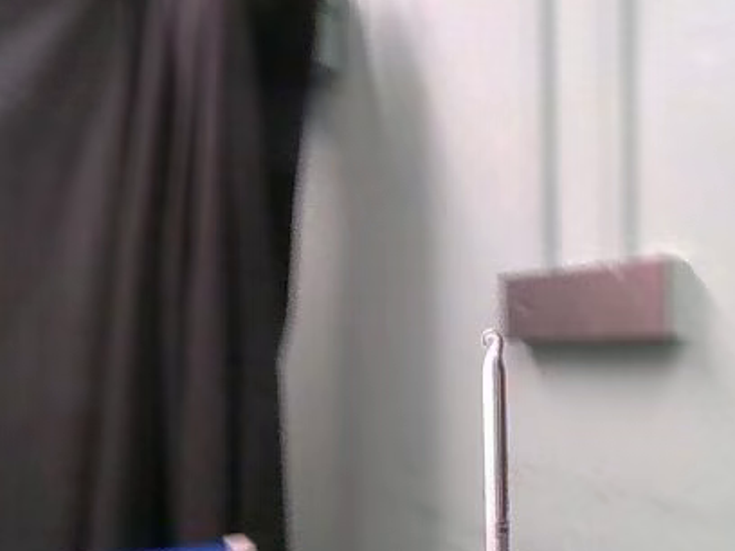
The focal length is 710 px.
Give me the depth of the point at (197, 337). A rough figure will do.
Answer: Estimated at 42 in.
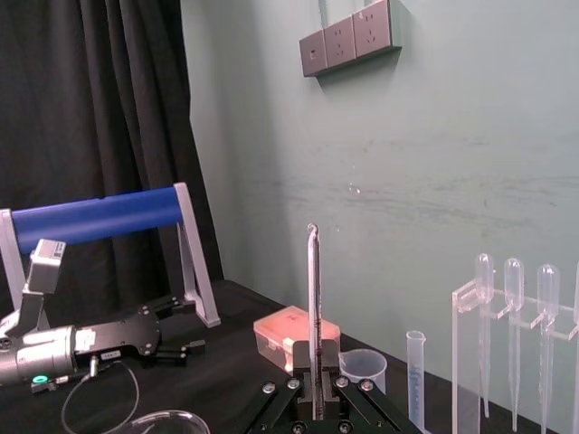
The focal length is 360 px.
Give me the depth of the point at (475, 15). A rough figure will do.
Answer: Estimated at 23 in.
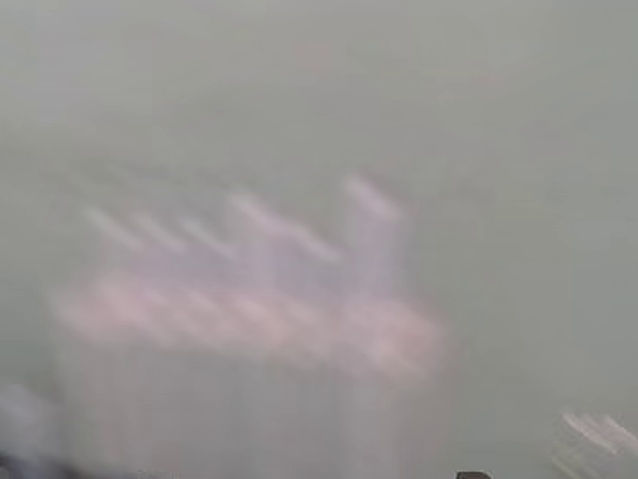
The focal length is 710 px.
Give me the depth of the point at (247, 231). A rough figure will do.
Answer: Estimated at 28 in.
